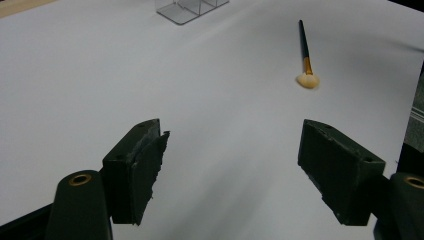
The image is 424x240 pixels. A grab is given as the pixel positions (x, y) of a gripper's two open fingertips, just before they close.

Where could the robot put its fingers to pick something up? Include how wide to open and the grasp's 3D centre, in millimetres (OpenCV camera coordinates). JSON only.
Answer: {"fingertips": [[287, 55], [323, 68]], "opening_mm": 51, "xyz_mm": [131, -82, 304]}

